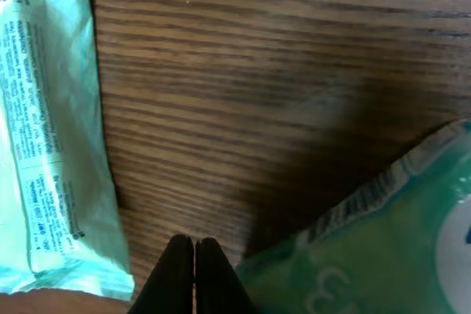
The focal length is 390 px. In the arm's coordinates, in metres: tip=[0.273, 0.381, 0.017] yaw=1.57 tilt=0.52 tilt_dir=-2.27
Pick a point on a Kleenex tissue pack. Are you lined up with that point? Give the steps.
Kleenex tissue pack: pixel (414, 236)
Spot straight below the gripper: (232, 220)
Error right in the picture: about 0.047 m
Error up in the picture: about 0.011 m (as if seen from straight overhead; perspective puts the point's pixel below the landing spot)
Picture right, in the arm's axes = (cos(yaw), sin(yaw)) = (cos(1.57), sin(1.57)) = (0.001, 1.000)
Picture up, in the arm's axes = (-sin(yaw), cos(yaw)) = (-1.000, 0.001)
Move = error right * picture right + error up * picture up = 0.047 * (0.001, 1.000) + 0.011 * (-1.000, 0.001) = (-0.011, 0.047) m
Goal = tip + move = (0.273, 0.381) + (-0.011, 0.047) = (0.262, 0.428) m
Length of the move = sqrt((-0.011)^2 + 0.047^2) = 0.048 m
Lined up (within 0.02 m)? 0.048 >= 0.02, so no
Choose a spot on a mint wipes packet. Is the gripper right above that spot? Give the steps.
Mint wipes packet: pixel (18, 107)
Spot straight below the gripper: (232, 220)
Error right in the picture: about -0.060 m
Error up in the picture: about 0.035 m
Picture right, in the arm's axes = (cos(yaw), sin(yaw)) = (cos(1.57), sin(1.57)) = (0.001, 1.000)
Picture up, in the arm's axes = (-sin(yaw), cos(yaw)) = (-1.000, 0.001)
Move = error right * picture right + error up * picture up = -0.060 * (0.001, 1.000) + 0.035 * (-1.000, 0.001) = (-0.035, -0.060) m
Goal = tip + move = (0.273, 0.381) + (-0.035, -0.060) = (0.238, 0.321) m
Length of the move = sqrt((-0.035)^2 + (-0.060)^2) = 0.069 m
Lined up (within 0.02 m)? 0.069 >= 0.02, so no
